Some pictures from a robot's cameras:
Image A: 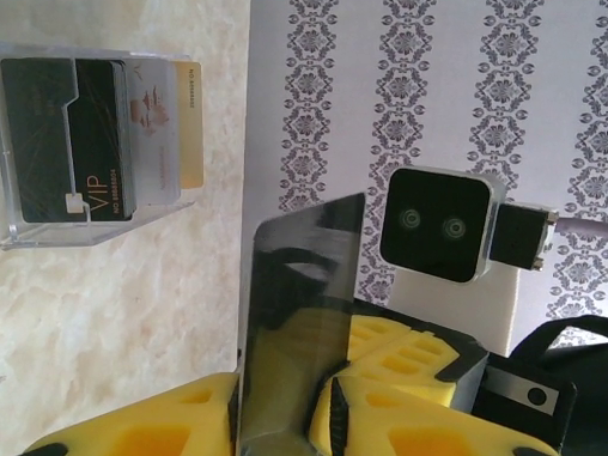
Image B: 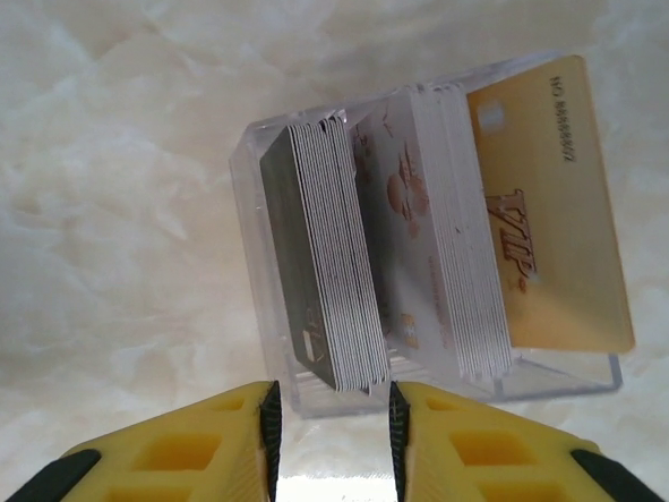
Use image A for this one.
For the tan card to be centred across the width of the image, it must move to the right.
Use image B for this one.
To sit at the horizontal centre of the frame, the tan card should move left.
